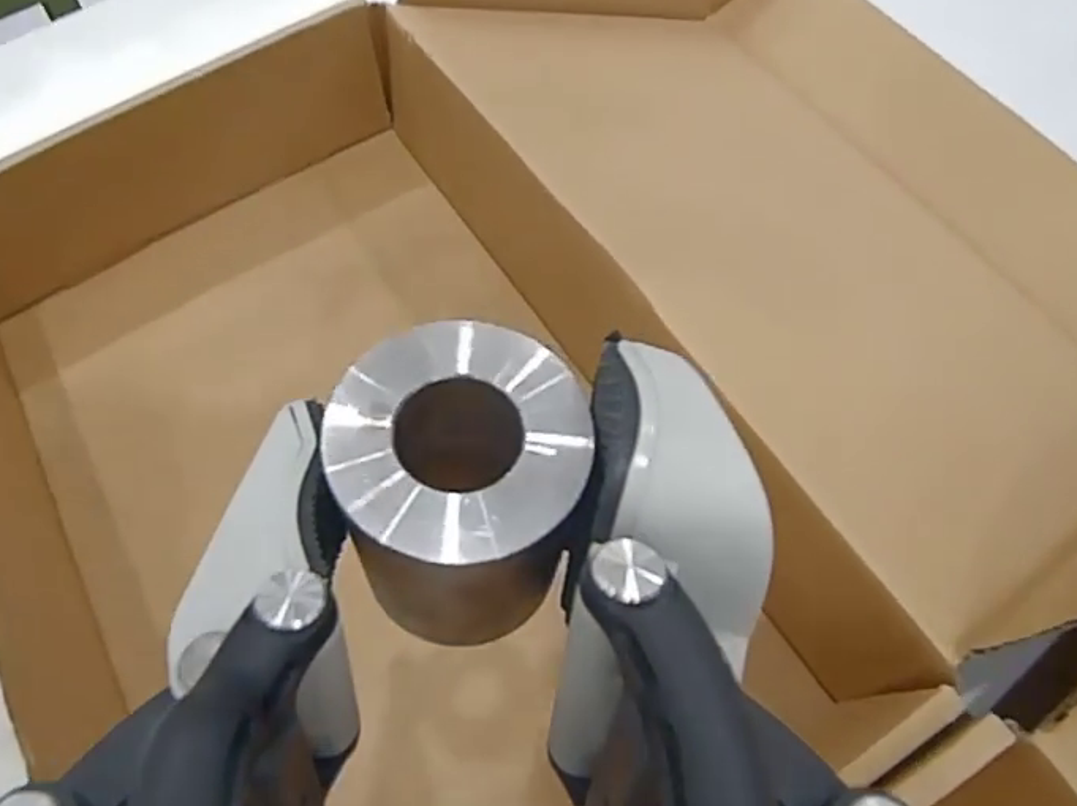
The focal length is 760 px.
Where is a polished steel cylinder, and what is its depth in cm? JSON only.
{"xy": [424, 410], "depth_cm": 11.6}
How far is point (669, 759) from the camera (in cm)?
7.1
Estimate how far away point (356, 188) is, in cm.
34.8
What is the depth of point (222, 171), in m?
0.34
